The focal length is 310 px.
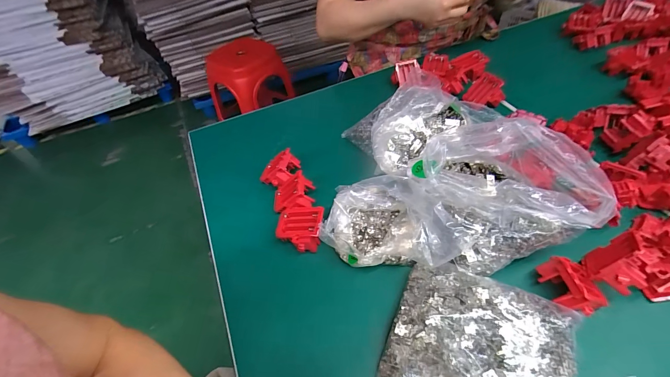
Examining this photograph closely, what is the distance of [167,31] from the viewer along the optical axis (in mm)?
1562

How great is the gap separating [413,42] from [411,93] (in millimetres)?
318

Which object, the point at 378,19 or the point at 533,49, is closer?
the point at 378,19

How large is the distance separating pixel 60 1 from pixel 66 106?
0.553 meters

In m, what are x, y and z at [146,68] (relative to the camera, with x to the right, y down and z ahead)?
(-1.143, -0.728, 1.867)

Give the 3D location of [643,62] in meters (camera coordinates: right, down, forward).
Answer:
(0.613, -0.250, 0.611)

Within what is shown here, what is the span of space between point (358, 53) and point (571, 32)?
20.41 inches

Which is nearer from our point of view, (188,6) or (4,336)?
(4,336)

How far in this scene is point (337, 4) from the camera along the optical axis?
69.3cm

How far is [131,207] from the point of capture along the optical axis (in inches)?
71.32

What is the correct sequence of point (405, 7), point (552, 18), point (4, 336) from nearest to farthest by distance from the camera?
point (4, 336) < point (405, 7) < point (552, 18)

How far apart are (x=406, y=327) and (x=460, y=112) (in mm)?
331

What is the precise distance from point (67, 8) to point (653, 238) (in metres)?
2.293

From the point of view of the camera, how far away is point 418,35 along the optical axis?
736 millimetres

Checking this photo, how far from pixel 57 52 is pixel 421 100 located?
6.678 feet

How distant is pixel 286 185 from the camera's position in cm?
49.4

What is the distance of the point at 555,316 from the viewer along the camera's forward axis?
32.3 cm

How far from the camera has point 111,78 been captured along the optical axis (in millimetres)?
1808

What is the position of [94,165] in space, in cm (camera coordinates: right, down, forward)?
(-151.1, -14.1, 192.7)

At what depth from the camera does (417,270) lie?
388 mm

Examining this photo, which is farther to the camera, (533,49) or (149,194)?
(149,194)

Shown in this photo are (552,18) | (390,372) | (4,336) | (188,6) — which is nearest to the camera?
(4,336)

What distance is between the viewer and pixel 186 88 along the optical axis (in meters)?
1.797
